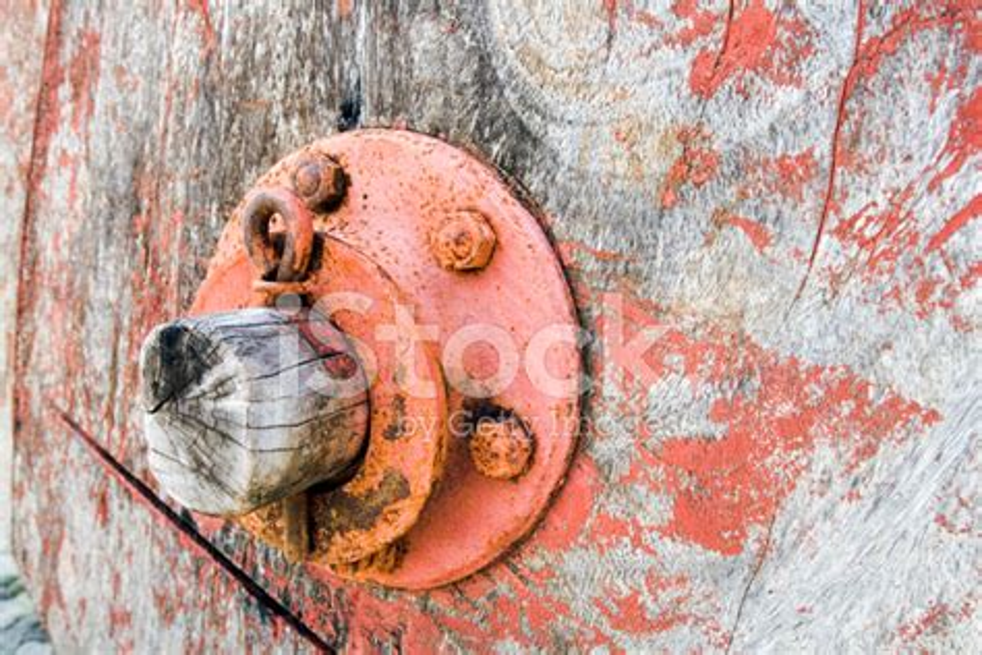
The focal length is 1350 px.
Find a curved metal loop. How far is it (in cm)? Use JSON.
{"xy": [264, 241], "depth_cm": 60.4}
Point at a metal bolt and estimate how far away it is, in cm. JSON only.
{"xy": [465, 243], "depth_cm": 58.1}
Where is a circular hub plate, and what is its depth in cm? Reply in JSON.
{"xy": [463, 330], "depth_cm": 59.0}
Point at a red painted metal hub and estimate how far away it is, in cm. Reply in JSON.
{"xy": [421, 347], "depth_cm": 57.7}
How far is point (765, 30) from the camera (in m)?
0.517
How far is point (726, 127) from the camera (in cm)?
53.0
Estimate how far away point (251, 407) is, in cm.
53.9
